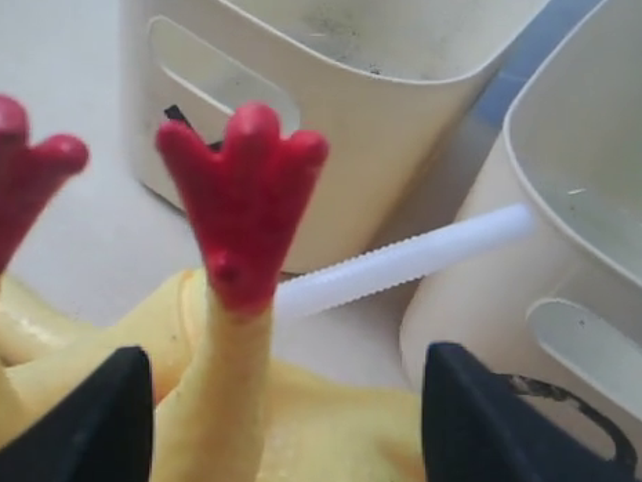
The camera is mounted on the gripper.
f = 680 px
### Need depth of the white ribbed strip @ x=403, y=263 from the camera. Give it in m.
0.211

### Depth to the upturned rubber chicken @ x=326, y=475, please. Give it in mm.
213

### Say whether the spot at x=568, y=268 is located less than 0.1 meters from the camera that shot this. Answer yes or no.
no

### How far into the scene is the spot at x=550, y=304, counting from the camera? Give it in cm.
24.8

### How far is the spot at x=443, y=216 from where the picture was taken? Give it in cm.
42.7

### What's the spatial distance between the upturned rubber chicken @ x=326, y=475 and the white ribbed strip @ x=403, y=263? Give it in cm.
6.9

